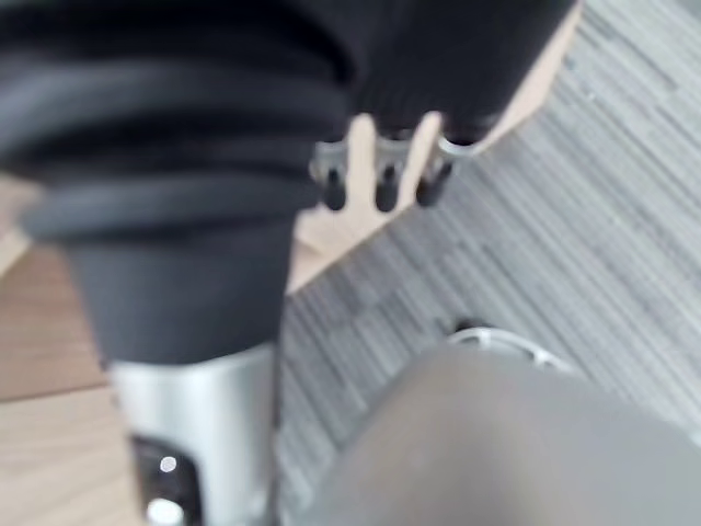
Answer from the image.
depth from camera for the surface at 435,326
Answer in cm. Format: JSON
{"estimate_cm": 60.4}

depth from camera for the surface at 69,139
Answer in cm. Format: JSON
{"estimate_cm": 4.4}

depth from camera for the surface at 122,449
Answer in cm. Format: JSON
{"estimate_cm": 51.2}

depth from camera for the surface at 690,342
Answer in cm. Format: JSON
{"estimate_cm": 50.3}

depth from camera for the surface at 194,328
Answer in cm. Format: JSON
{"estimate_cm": 6.9}

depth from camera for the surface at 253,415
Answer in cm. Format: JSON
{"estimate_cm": 8.1}

